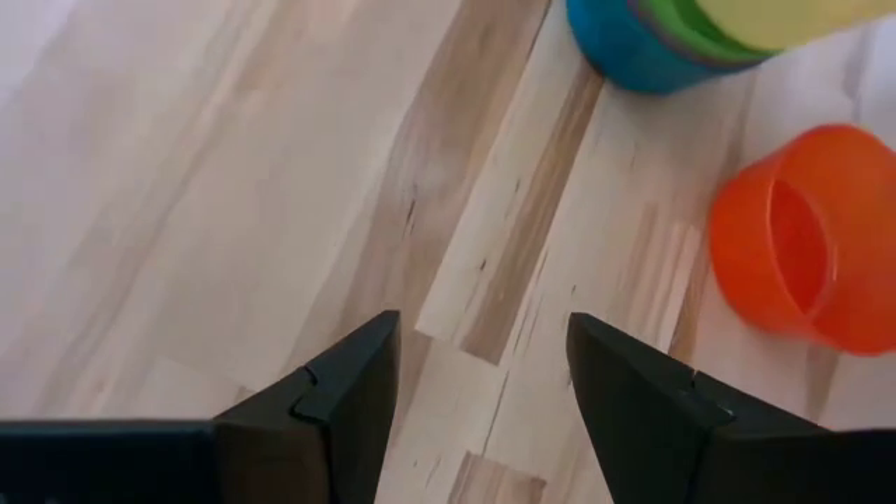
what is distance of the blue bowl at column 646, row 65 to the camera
8.8 inches, roughly.

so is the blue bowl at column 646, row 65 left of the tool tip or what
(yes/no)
No

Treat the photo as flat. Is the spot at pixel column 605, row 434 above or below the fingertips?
In the photo, the spot at pixel column 605, row 434 is below the fingertips.

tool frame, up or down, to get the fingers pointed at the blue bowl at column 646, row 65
Go up.

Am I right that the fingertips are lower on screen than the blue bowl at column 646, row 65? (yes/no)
Yes.

